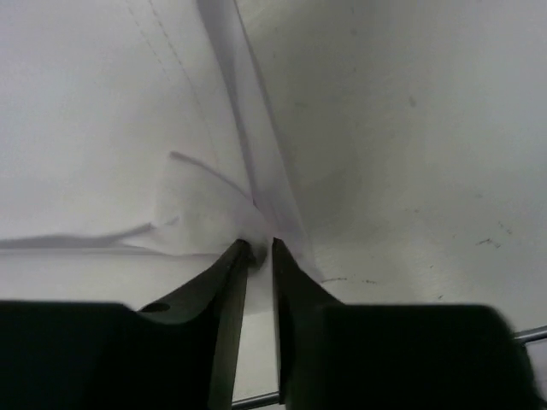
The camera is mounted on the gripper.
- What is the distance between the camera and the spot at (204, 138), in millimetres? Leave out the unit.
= 133
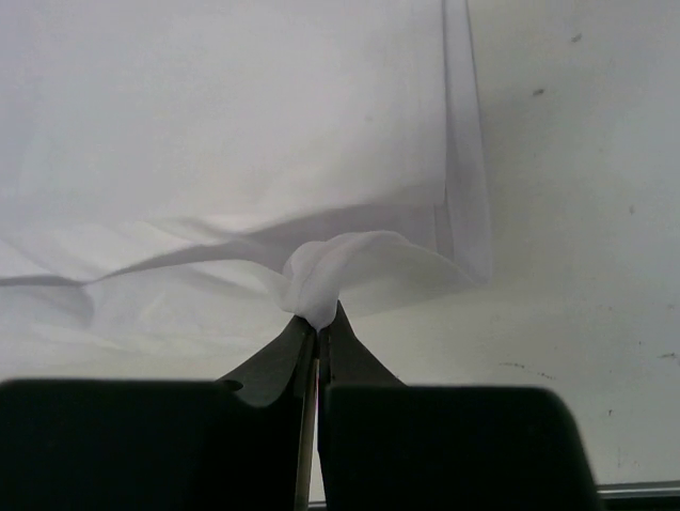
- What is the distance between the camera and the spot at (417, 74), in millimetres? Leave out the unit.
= 177
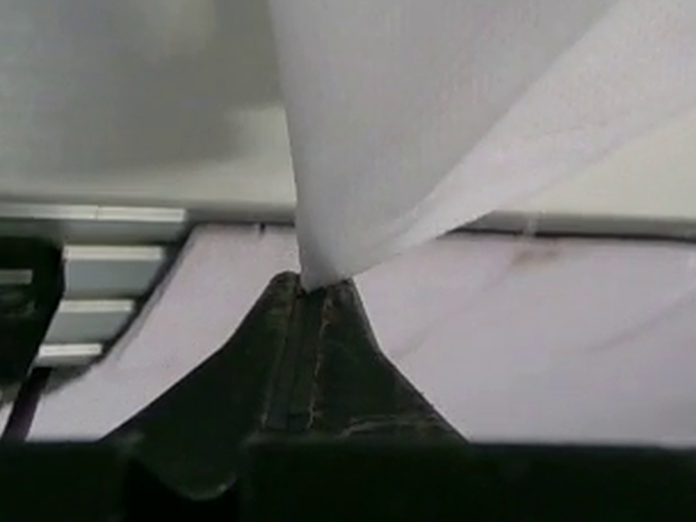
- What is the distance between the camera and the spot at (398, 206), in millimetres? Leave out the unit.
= 129
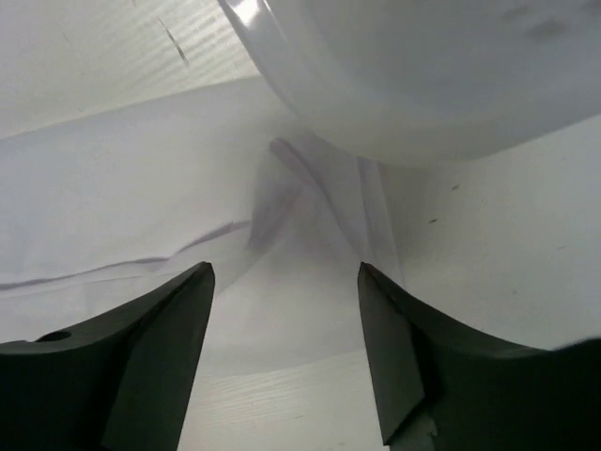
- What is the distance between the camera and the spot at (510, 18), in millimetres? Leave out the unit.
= 150
